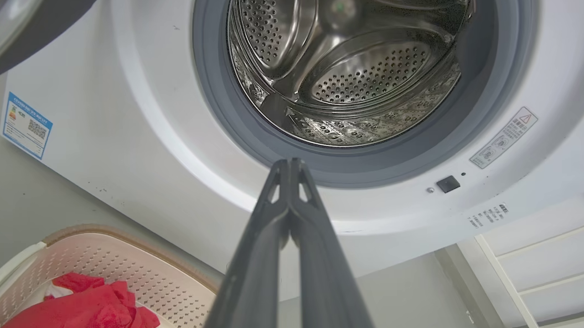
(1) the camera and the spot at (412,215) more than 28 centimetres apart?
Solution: yes
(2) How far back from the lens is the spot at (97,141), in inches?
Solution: 15.3 inches
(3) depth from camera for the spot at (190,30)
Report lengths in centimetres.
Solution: 28.8 centimetres
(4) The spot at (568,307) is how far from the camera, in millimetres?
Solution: 1804 millimetres
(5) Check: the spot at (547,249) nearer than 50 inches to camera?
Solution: no
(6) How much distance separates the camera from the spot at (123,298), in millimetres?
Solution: 387 millimetres
